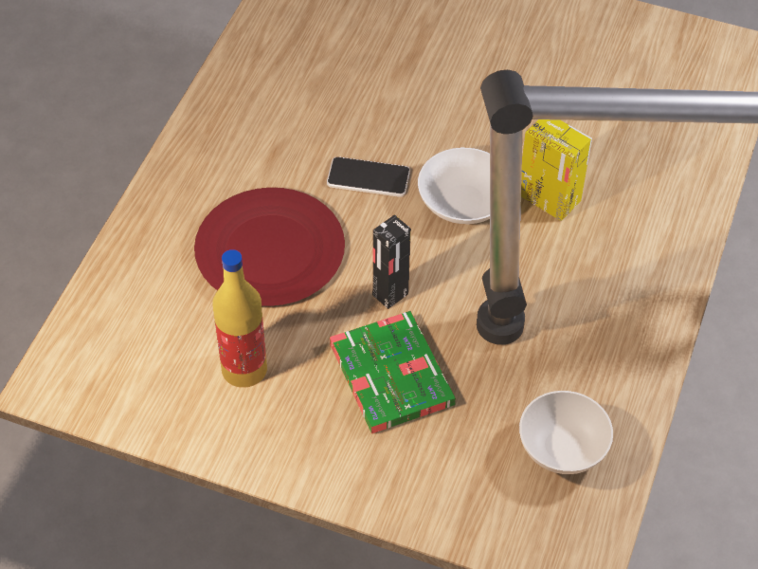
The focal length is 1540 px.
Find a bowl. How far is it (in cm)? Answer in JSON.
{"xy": [566, 431], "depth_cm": 248.5}
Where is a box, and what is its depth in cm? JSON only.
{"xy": [391, 372], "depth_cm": 252.9}
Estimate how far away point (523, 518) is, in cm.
239.6
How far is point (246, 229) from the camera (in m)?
2.729
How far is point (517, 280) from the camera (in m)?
2.491
